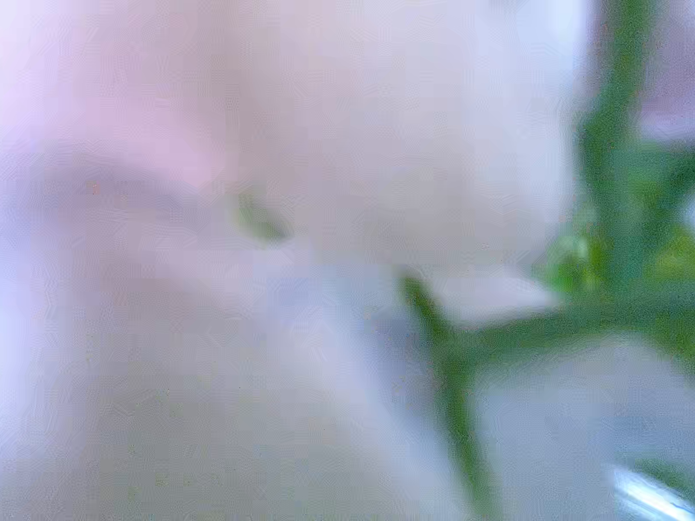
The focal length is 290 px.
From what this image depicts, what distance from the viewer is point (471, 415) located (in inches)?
3.89

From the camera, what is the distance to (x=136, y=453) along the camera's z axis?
7.0cm

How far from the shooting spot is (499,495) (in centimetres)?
8.6

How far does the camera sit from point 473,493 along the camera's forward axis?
82 mm

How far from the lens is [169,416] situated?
71 mm

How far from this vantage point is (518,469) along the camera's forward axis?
0.076 m

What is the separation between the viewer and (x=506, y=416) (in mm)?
110

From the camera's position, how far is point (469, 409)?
0.329ft
